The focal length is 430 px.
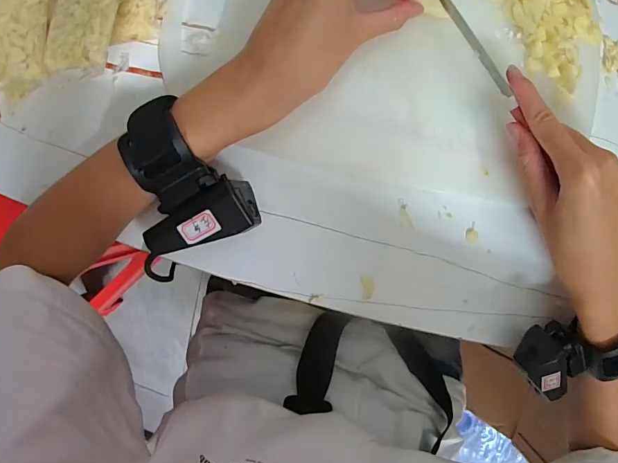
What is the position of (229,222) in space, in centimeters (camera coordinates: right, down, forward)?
(-4.6, -0.5, 24.3)

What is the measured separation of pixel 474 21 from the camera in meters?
0.251

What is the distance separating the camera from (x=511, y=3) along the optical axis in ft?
0.800

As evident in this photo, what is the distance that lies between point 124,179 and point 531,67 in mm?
278

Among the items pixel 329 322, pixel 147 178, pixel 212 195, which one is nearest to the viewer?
pixel 147 178

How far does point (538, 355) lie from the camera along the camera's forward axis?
24.6 centimetres

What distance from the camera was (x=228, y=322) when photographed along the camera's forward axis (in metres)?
0.416

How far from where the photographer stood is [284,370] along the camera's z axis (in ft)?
1.208

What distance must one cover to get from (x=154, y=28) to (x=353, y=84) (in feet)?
0.476

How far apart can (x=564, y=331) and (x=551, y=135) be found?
0.471 feet

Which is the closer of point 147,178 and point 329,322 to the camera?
point 147,178

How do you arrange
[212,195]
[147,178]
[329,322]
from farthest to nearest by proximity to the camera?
[329,322] > [212,195] > [147,178]

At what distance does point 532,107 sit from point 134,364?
1197 millimetres

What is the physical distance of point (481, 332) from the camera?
0.931 feet

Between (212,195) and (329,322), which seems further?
(329,322)

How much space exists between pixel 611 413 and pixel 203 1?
0.445m

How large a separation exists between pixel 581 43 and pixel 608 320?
0.659 ft

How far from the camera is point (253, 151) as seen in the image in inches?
10.75

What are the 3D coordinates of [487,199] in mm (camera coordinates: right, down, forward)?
(121, -22, 272)

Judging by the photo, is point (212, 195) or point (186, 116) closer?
point (186, 116)

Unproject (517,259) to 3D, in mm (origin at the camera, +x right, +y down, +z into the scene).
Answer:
(147, 21, 274)

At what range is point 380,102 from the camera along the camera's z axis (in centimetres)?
26.5

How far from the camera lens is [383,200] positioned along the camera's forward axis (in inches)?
10.86
